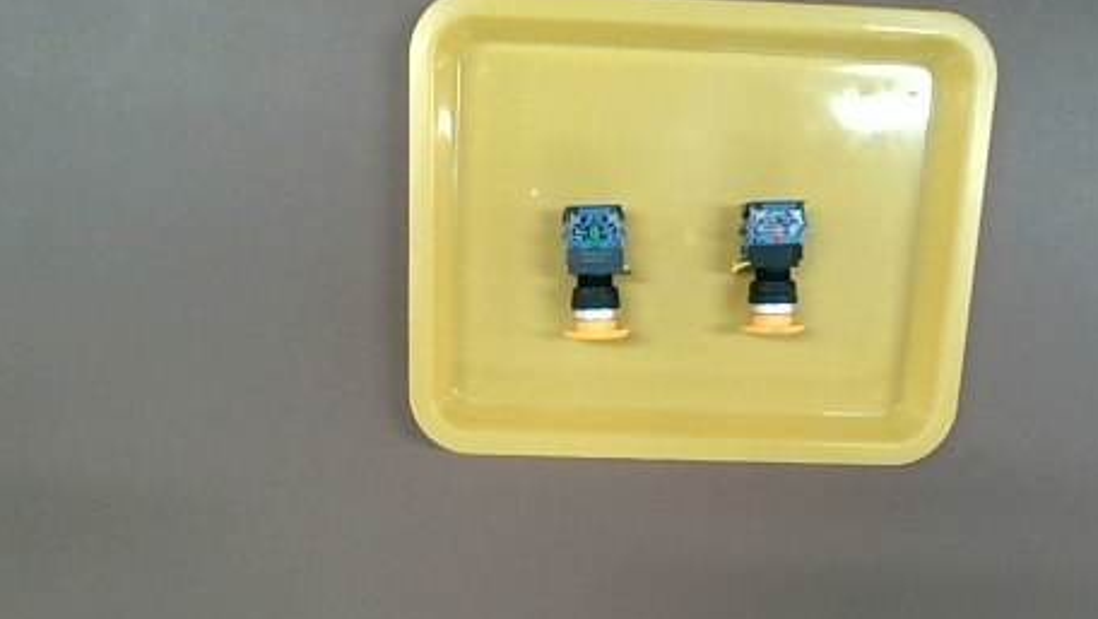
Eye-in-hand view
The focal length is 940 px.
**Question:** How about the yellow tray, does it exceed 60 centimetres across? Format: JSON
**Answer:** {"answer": false}

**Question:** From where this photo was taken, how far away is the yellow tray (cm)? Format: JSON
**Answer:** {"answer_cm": 55.3}

